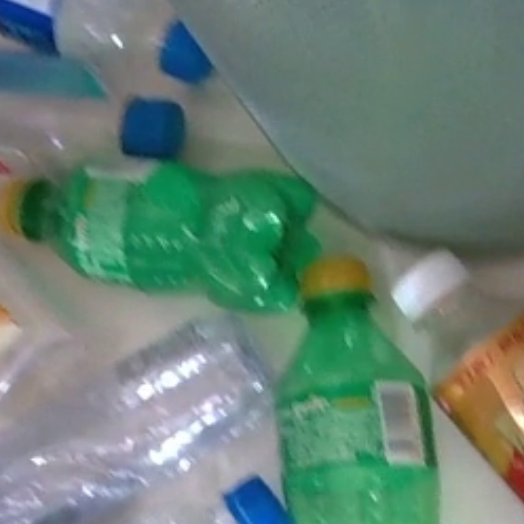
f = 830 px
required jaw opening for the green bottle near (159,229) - 0.054 m
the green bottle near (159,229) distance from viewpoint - 0.350 m
